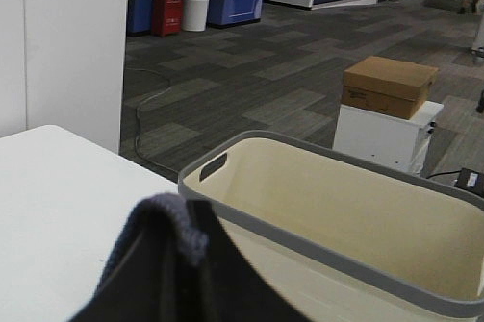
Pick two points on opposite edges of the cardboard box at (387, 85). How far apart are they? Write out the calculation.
Real size ≈ 35.1 cm
Edge pixels: (344, 76), (427, 95)
Size in the image = √((427 - 344)² + (95 - 76)²) = 85 px
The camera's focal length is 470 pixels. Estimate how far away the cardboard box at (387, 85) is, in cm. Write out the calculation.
Distance from the camera = focal length · real size / size in the image = 470 · 35.1 / 85 = 194.1 cm
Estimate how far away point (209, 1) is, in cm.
602.5
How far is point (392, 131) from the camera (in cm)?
200.3
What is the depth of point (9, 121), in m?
1.20
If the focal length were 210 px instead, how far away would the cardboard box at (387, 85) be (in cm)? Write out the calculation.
Distance from the camera = focal length · real size / size in the image = 210 · 35.1 / 85 = 86.7 cm
